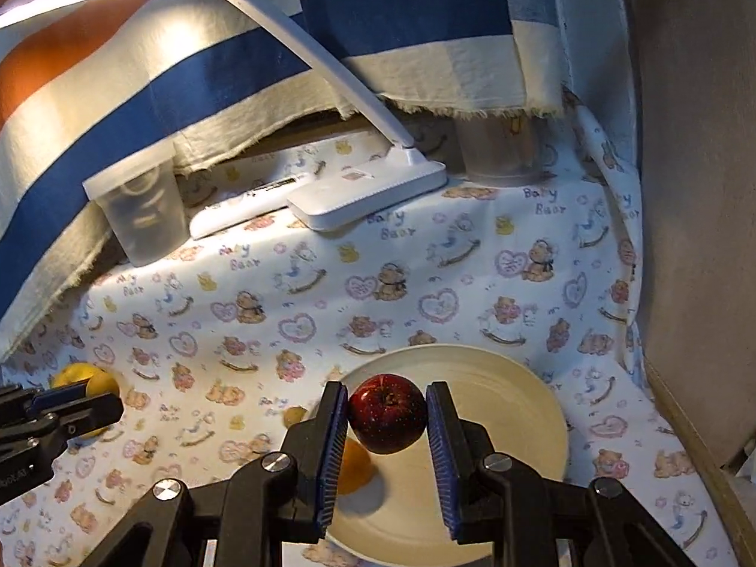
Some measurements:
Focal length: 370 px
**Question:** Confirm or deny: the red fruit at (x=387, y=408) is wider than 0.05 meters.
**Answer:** No.

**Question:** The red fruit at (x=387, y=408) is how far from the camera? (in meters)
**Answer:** 0.11 meters from the camera.

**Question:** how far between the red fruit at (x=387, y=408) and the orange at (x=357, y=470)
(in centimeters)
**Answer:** Approximately 13 centimeters.

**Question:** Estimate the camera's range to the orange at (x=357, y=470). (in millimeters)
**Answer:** About 219 millimeters from the camera.

